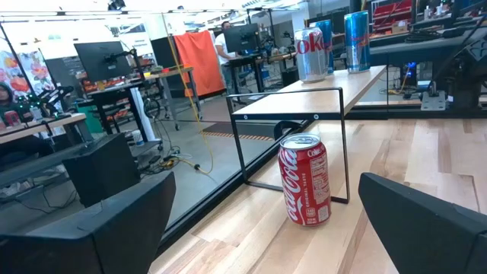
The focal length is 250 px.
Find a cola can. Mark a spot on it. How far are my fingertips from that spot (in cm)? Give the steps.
Where the fingertips would meet: pixel (268, 182), depth: about 11.0 cm
Cola can: pixel (312, 57), depth: about 57.1 cm
Forward = object depth - fingertip depth = 57.1 - 11.0 = 46.1 cm
Right of the fingertips: about 14.5 cm
Down from the fingertips: about -21.0 cm
Distance = sqrt(forward^2 + right^2 + down^2) = sqrt(46.1^2 + 14.5^2 + (-21.0)^2) = 52.7 cm
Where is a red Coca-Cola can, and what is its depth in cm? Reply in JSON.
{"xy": [303, 160], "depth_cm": 30.9}
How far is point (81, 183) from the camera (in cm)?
210.2
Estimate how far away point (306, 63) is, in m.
0.582
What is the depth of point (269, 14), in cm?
426.9
